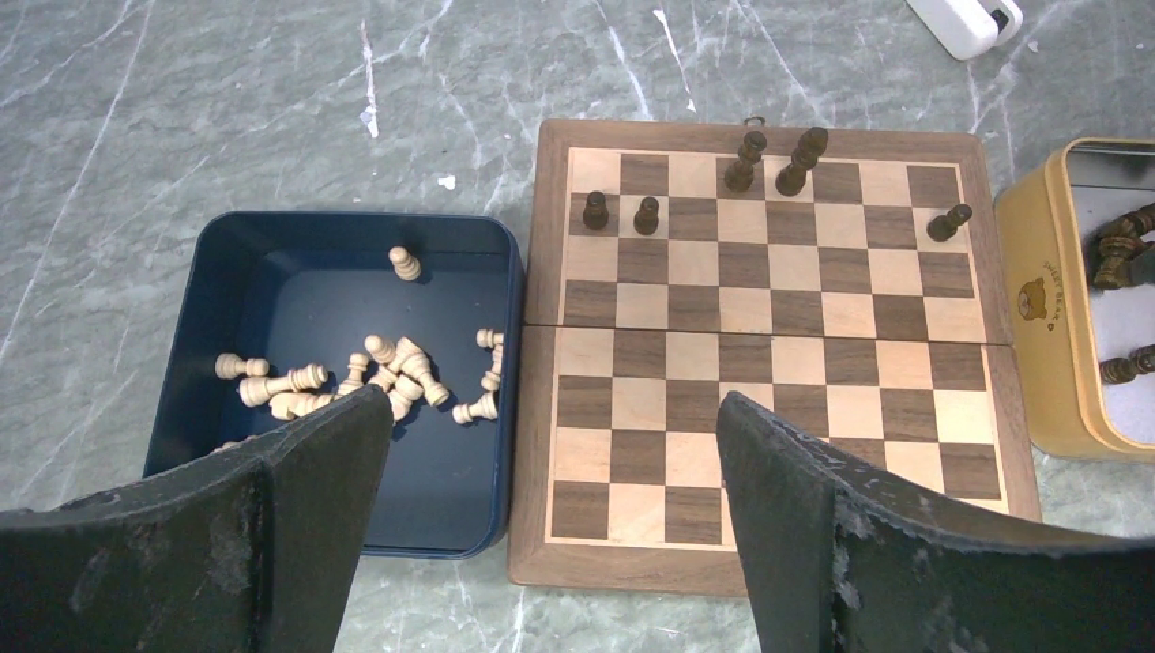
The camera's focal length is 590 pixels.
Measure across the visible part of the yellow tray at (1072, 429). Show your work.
Physical span ≈ 18.9 cm
Opposite edges: (1075, 140), (1075, 456)
Apparent span = 456 - 140 = 316 px
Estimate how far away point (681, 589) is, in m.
0.310
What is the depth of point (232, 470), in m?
0.088
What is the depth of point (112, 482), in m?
0.354
